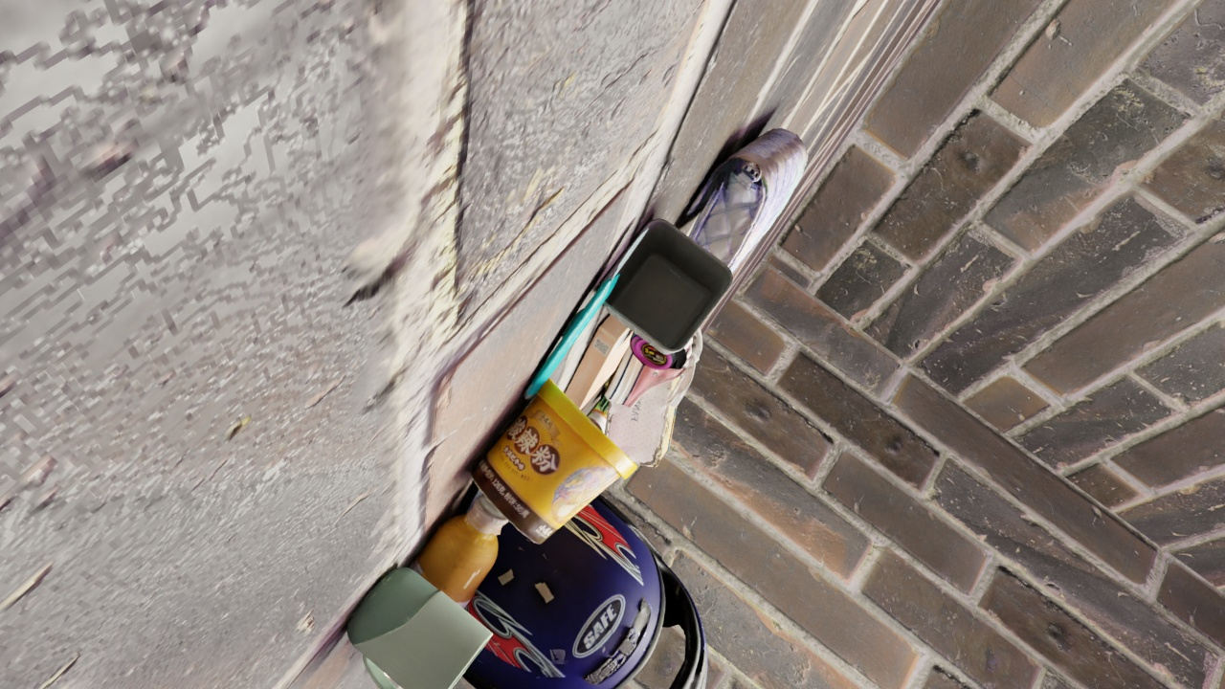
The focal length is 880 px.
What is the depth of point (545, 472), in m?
0.753
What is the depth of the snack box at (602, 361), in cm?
98.2
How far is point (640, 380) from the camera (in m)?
1.286
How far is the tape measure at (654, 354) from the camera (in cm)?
93.6
